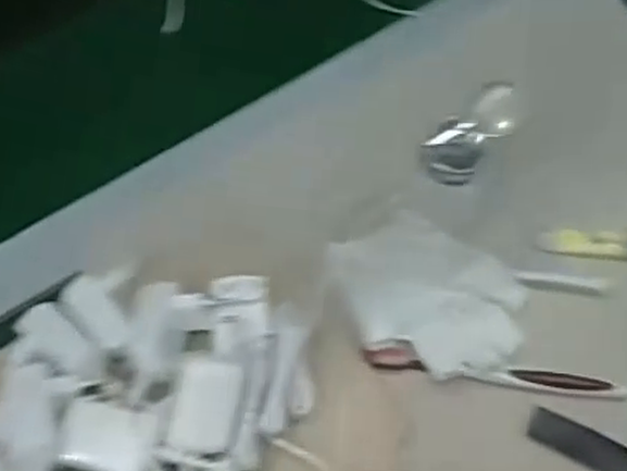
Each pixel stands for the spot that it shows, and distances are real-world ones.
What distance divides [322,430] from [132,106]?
321 millimetres

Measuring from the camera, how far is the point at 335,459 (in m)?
0.545

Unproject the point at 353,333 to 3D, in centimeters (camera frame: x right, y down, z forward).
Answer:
(2.8, 6.7, 56.0)

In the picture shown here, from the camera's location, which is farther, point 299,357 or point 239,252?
point 239,252

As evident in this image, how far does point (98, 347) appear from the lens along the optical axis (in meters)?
0.549

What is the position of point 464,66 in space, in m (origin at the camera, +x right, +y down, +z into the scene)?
(0.133, -0.149, 0.700)

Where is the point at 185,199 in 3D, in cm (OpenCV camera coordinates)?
(-10.6, -3.0, 67.6)

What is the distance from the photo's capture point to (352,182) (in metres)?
0.729

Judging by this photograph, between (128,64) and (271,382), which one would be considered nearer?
(271,382)

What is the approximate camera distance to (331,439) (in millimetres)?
548

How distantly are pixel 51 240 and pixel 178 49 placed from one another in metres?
0.196

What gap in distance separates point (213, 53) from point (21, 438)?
14.33 inches

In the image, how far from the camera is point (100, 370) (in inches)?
21.45

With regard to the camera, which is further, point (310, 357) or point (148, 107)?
point (148, 107)

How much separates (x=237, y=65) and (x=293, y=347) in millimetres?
287

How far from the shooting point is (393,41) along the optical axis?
2.280ft

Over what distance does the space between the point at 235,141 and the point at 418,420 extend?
0.274 metres

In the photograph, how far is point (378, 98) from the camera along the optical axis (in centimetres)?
71.1

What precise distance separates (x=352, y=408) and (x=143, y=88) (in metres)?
0.326

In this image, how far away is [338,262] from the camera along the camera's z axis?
1.889 ft

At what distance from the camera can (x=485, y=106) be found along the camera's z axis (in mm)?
479
